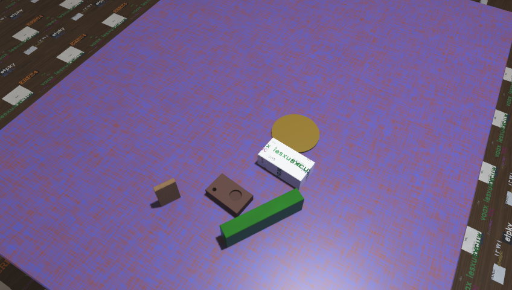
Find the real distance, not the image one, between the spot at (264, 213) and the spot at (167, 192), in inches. 6.1
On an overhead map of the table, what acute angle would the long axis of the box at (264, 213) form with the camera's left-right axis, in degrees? 28
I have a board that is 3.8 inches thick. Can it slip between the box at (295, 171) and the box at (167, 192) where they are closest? Yes.
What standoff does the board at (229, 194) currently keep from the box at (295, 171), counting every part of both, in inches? 2.3
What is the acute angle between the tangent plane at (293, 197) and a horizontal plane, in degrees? 0
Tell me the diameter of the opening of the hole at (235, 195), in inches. 0.8
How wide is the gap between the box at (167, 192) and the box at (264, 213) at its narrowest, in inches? 3.8
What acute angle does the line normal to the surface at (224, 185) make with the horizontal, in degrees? 90
